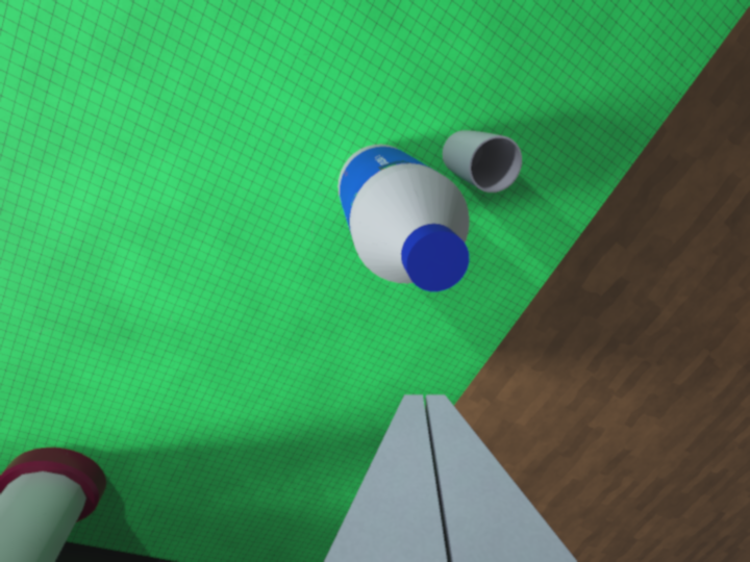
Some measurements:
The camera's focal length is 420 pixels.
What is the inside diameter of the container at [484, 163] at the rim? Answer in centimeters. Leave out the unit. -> 4
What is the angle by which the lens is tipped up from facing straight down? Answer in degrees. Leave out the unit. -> 26
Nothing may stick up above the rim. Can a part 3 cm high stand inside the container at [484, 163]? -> yes
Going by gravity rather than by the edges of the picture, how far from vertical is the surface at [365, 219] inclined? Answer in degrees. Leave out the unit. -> 32
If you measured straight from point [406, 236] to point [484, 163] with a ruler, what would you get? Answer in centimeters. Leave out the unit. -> 17
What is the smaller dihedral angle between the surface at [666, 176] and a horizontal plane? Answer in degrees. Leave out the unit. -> 0
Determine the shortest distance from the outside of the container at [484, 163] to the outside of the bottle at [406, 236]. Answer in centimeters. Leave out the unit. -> 2
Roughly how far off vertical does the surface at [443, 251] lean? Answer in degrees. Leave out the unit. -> 90
